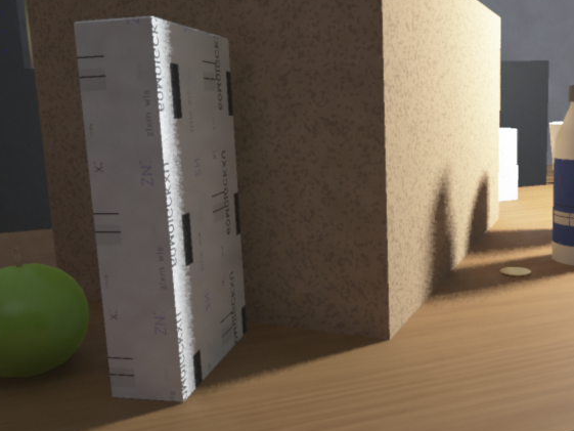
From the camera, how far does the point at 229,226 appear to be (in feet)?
1.099

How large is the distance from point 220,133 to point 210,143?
0.016 meters

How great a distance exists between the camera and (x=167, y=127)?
263 millimetres

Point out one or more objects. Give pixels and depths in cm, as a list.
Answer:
- coin (516, 271): 44.7 cm
- box (162, 201): 26.3 cm

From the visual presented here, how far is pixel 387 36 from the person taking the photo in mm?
314

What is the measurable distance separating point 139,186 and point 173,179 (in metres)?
0.015

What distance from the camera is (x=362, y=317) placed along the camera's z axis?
0.343m

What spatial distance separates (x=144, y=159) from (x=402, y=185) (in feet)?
0.507

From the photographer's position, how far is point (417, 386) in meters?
0.279

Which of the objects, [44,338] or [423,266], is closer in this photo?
[44,338]

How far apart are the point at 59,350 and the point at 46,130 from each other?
191 mm

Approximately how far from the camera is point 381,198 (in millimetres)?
324

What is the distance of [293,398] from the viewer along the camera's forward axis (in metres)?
0.276

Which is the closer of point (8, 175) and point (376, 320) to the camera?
point (376, 320)

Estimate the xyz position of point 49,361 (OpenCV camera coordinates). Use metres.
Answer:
(-0.118, 0.073, 0.308)

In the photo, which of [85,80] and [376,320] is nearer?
[85,80]

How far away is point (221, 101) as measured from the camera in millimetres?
323

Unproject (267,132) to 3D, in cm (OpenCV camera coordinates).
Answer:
(-1.1, -4.9, 35.1)
